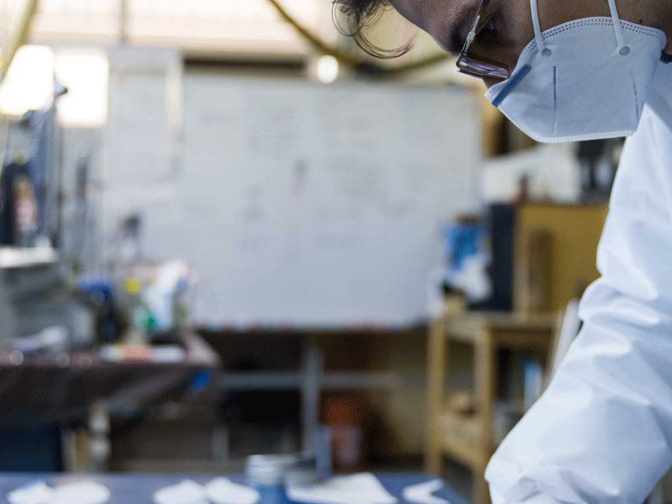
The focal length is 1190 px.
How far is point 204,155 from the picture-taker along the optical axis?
607 centimetres

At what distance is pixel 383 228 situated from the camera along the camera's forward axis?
6140mm

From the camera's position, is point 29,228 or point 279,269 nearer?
point 29,228

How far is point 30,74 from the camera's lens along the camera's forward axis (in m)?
6.68

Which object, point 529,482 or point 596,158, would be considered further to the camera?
point 596,158

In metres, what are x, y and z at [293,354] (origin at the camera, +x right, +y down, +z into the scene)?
(-0.25, 0.59, 6.88)

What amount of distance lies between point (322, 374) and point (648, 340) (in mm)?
5288

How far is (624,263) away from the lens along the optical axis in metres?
1.25

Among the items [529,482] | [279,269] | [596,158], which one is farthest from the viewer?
[279,269]

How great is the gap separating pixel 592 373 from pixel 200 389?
2.26 metres

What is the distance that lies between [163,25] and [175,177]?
4.88 ft

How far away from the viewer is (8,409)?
327 centimetres

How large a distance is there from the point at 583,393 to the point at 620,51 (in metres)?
0.37

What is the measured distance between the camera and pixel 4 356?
3301 millimetres

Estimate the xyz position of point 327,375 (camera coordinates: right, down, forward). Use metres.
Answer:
(-0.04, 0.65, 6.28)

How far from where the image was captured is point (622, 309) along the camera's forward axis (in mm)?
1231

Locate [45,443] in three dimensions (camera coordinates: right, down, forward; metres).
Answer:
(-0.82, 0.55, 3.40)

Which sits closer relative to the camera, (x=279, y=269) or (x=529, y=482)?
(x=529, y=482)

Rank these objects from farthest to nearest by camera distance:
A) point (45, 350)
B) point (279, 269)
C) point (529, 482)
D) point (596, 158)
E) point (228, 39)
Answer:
point (228, 39) → point (279, 269) → point (596, 158) → point (45, 350) → point (529, 482)

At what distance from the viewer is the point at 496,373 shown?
4354mm

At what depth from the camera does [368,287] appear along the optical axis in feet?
20.0

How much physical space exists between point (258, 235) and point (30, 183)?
227 cm

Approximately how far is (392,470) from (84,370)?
11.2 ft
